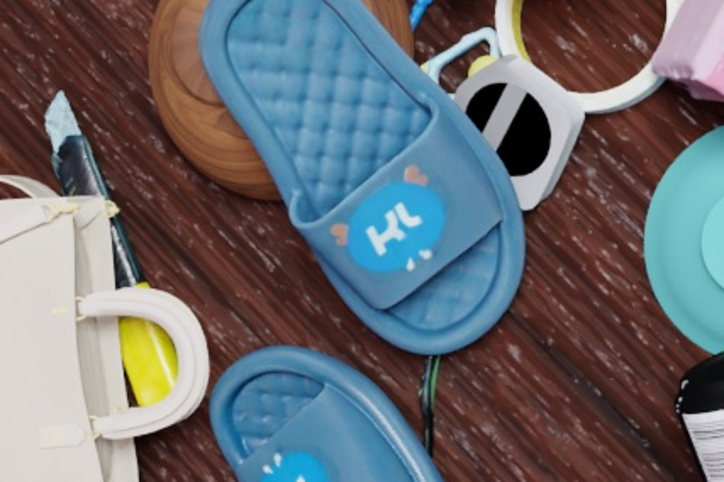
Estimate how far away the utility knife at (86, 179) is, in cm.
85.1
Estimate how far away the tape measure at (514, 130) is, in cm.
76.9
